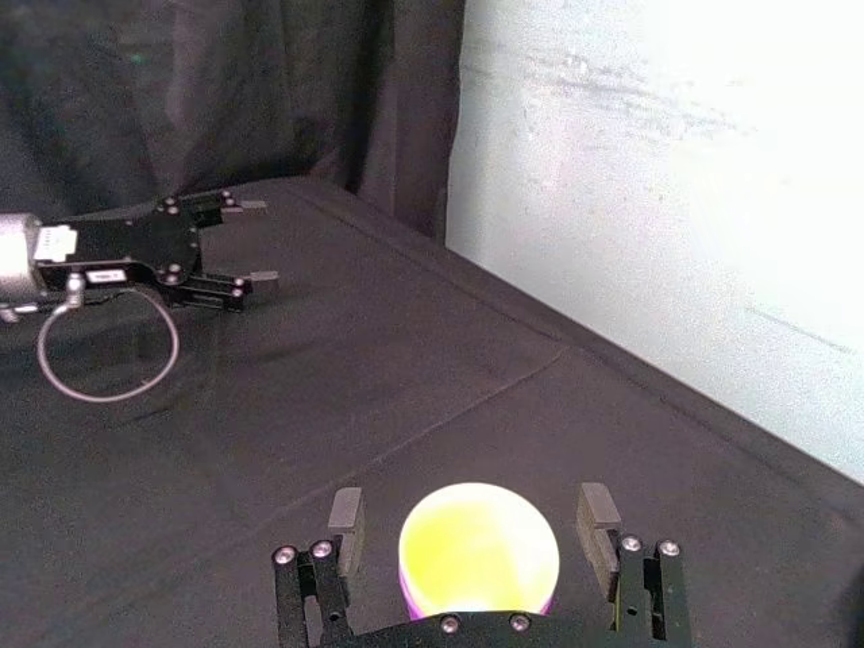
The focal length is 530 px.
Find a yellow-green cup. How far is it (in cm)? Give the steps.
Location: (488, 529)
Edge pixels: (398, 553), (556, 545)
Span in pixels = √((556 - 398)² + (553 - 545)²) = 158 px
True span ≈ 6.5 cm
Distance from the camera = focal length × true span / span in pixels = 530 × 6.5 / 158 = 21.8 cm
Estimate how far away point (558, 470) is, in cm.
36.5
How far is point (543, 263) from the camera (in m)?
0.908
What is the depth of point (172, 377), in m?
0.438
